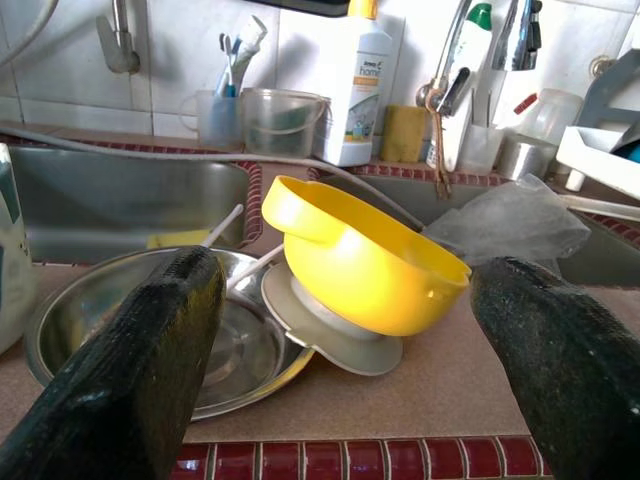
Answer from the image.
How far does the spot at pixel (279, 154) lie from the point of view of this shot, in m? Approximately 0.568 m.
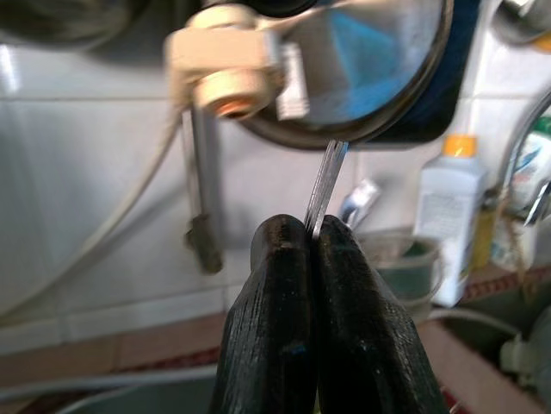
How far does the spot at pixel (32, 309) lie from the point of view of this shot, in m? Approximately 0.368 m.
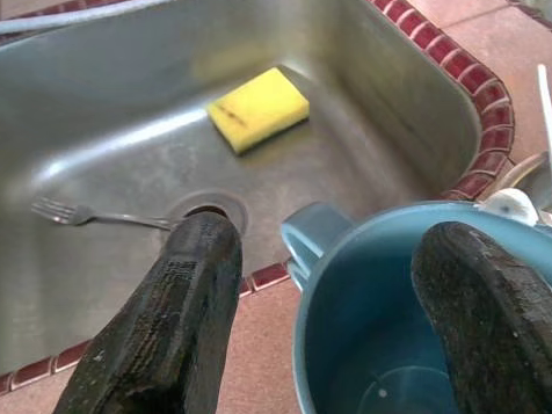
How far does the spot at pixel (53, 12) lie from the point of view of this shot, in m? Approximately 0.415 m.
